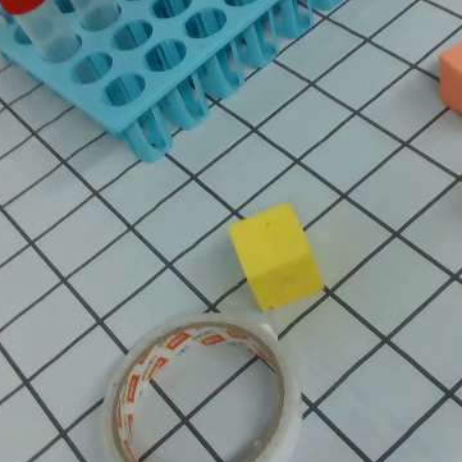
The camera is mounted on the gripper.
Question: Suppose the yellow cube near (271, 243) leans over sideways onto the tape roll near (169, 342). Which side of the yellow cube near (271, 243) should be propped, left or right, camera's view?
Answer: Left

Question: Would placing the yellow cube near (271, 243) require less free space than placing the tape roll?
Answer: Yes

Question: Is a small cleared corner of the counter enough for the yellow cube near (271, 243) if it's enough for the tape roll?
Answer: Yes

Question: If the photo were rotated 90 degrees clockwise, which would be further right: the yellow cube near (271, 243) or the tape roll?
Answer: The yellow cube

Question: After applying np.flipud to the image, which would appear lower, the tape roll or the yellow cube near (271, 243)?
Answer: The yellow cube

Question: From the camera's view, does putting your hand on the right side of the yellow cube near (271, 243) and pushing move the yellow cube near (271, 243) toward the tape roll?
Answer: Yes

